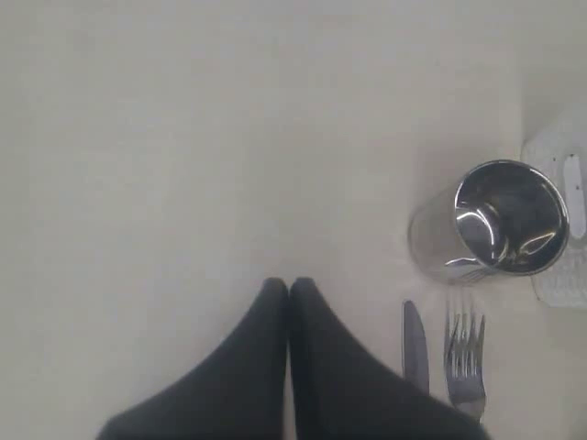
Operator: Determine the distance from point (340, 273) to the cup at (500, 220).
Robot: The distance of point (340, 273) from the cup at (500, 220) is about 0.115 metres.
